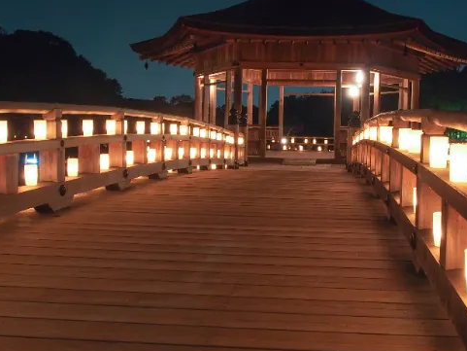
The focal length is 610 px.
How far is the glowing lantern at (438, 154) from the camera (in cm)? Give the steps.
Edges: (439, 135), (438, 168)
Real size: about 21.0 cm
Size in pixels = sqrt((439 - 438)^2 + (168 - 135)^2) = 33 px
Depth = focal length * real size / size in pixels = 610 * 21.0 / 33 = 388.2 cm
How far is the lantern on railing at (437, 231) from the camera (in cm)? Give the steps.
Edges: (436, 211), (436, 247)
Real size: about 21.8 cm
Size in pixels = 247 - 211 = 36 px
Depth = focal length * real size / size in pixels = 610 * 21.8 / 36 = 369.4 cm
